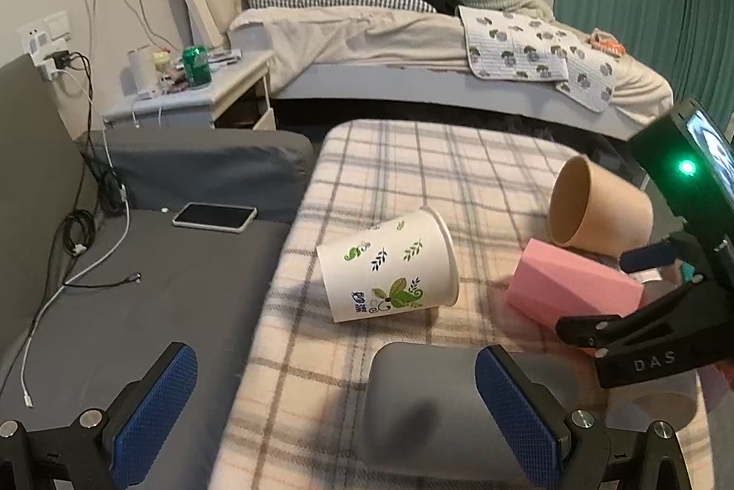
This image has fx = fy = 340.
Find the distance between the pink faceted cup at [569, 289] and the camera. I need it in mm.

Close to 187 mm.

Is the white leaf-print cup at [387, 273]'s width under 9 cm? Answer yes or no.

yes

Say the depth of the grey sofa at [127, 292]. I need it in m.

The camera is 0.515 m from the grey sofa at [127, 292].

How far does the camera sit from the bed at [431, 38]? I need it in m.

It's about 1.022 m away.

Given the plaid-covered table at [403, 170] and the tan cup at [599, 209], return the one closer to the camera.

The tan cup is the nearer one.

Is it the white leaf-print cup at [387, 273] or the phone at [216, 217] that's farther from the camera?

The more distant is the phone.

